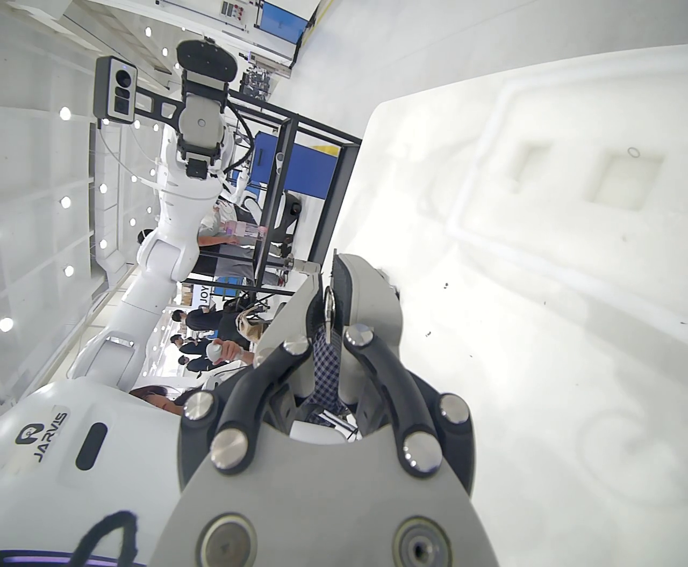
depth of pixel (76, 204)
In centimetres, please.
~369.8 centimetres.
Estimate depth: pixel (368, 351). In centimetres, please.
~7.9 centimetres.
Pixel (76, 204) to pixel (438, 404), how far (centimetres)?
~550.1 centimetres.
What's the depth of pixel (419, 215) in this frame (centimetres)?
~47.0 centimetres.
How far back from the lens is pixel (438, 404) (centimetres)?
~7.1 centimetres.
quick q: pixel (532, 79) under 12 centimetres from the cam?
No.
